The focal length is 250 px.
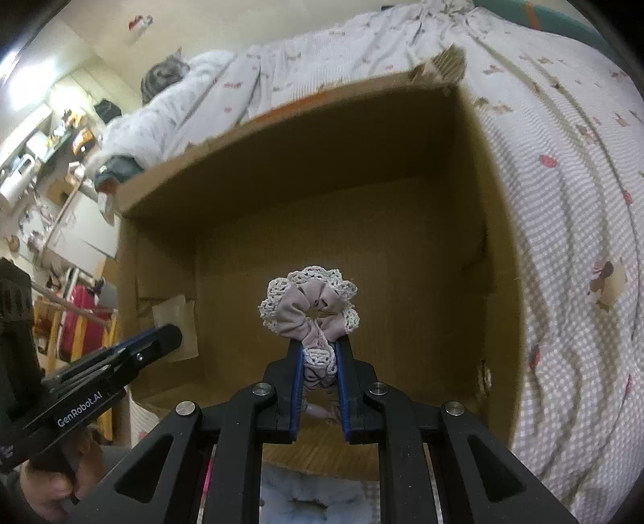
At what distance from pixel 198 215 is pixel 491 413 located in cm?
28.1

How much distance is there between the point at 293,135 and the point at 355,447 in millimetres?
181

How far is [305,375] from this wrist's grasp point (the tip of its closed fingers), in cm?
3.5

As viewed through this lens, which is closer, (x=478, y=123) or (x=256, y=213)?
(x=478, y=123)

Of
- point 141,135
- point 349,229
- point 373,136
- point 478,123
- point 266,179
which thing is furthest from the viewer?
point 141,135

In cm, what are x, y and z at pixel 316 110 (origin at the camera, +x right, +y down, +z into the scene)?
(-0.2, -8.5, 10.4)

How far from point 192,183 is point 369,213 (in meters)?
0.14

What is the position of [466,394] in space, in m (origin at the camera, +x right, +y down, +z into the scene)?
(0.105, 0.082, 0.142)

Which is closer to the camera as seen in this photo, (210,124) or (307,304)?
(307,304)

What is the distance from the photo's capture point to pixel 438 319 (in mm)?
168

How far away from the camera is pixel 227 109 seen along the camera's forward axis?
0.52m

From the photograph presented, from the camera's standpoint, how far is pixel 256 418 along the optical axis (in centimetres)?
6.1

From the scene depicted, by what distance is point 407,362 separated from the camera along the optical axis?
0.17 m

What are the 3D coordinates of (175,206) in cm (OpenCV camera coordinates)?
(-13.0, -6.6, 18.9)

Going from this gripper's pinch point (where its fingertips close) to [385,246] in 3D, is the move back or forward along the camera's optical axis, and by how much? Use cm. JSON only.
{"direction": "forward", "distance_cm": 5.9}

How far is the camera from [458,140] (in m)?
0.10

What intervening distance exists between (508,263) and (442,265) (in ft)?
0.31

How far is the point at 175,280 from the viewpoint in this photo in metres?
0.24

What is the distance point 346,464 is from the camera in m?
0.10

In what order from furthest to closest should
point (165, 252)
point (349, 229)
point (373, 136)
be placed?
1. point (165, 252)
2. point (349, 229)
3. point (373, 136)

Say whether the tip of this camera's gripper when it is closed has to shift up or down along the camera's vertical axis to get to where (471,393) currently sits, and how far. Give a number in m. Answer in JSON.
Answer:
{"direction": "down", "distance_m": 0.044}

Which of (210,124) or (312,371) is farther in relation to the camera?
(210,124)

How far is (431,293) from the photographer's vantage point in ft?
0.56

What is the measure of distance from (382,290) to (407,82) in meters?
0.14

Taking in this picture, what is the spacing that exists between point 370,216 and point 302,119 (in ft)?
0.34

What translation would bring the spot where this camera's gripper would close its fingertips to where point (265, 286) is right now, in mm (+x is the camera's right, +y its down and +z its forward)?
(-52, -30, 98)

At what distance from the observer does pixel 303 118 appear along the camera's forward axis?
0.361 ft
